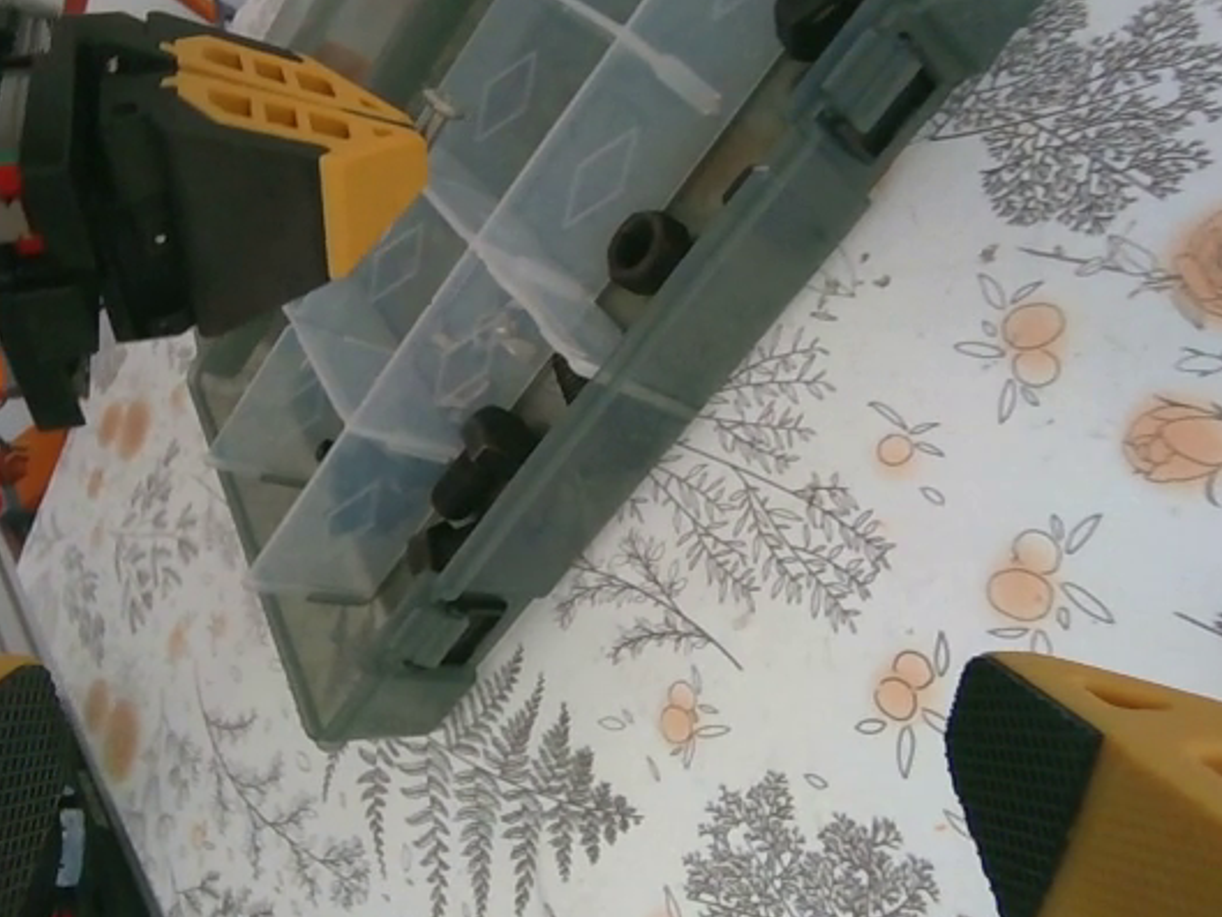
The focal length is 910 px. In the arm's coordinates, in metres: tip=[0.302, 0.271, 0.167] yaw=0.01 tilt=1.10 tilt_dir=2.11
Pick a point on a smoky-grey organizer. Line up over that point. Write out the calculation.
Smoky-grey organizer: pixel (673, 109)
Going straight down, the gripper lands at: (1011, 731)
Offset right in the image: about -0.047 m
Offset up in the image: about 0.173 m
Image right, in the arm's axes = (cos(yaw), sin(yaw)) = (cos(0.01), sin(0.01)) = (1.000, 0.010)
Image up, in the arm's axes = (-sin(yaw), cos(yaw)) = (-0.010, 1.000)
Move = offset right * image right + offset up * image up = -0.047 * (1.000, 0.010) + 0.173 * (-0.010, 1.000) = (-0.049, 0.173) m
New position = tip + move = (0.302, 0.271) + (-0.049, 0.173) = (0.253, 0.444) m
Distance to move = sqrt((-0.049)^2 + 0.173^2) = 0.180 m
Lined up already (within 0.02 m)? 0.180 >= 0.02, so no
